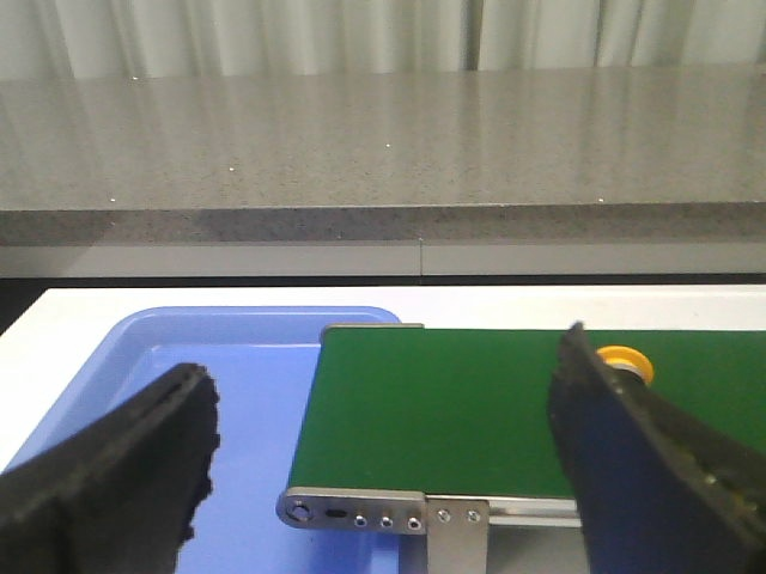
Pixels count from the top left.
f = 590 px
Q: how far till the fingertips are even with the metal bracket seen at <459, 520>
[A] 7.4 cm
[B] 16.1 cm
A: [B] 16.1 cm
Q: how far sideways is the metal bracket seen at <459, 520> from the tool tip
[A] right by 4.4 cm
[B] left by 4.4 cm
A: [A] right by 4.4 cm
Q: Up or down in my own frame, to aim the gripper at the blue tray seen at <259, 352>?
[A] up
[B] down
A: [B] down
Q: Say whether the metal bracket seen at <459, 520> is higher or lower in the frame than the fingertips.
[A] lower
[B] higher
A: [A] lower
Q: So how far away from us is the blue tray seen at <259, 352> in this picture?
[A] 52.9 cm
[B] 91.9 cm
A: [A] 52.9 cm
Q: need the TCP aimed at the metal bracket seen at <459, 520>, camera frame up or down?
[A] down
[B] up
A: [A] down
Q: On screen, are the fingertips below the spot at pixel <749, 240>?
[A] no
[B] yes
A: [B] yes
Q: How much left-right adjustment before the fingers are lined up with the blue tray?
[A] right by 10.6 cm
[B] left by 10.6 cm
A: [B] left by 10.6 cm
